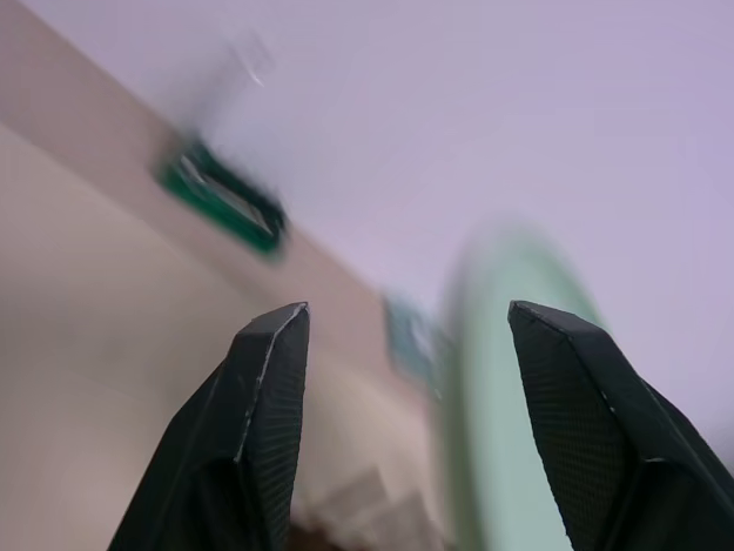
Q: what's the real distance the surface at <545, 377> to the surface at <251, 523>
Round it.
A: Somewhere around 5 centimeters.
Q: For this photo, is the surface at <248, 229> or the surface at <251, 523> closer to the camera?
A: It looks like the surface at <251, 523> is nearer.
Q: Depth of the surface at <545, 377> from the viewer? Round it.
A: Looks like 8 centimeters.
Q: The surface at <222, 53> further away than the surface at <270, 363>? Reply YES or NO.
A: YES
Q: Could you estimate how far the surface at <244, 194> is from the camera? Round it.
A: 55 centimeters.
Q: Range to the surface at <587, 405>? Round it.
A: Its depth is about 7 centimeters.
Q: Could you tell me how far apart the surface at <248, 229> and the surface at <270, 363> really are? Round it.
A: Looks like 47 centimeters.
